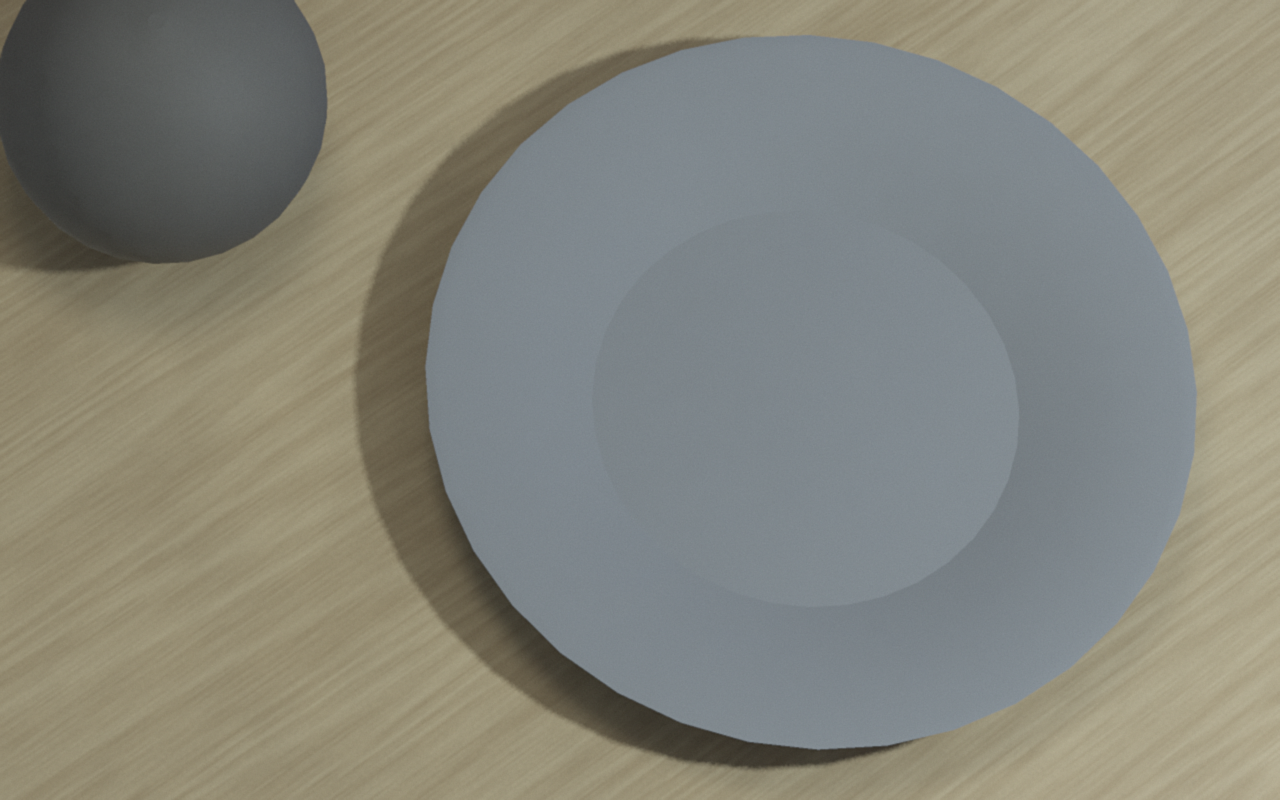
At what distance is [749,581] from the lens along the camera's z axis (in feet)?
2.80

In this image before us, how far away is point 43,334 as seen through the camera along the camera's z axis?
867 millimetres

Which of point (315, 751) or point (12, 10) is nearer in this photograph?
point (315, 751)

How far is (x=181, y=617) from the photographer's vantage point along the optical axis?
84.5 centimetres

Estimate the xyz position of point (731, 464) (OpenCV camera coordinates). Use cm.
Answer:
(1.9, 1.3, 86.2)

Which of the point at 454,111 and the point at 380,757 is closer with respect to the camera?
the point at 380,757

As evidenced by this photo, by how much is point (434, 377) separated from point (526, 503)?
32 millimetres

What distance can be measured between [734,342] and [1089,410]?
74mm

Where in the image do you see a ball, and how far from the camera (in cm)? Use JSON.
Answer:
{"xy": [162, 119], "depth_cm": 82.0}

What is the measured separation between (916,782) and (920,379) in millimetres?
86

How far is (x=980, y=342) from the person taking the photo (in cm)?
87.7

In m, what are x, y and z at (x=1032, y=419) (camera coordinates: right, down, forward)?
(0.081, 0.004, 0.870)

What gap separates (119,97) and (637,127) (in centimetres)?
11.7

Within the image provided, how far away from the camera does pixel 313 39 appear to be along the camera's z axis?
848 millimetres

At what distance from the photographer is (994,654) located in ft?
2.75

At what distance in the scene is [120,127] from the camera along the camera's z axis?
0.82 metres

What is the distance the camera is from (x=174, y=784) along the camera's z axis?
83.2 cm
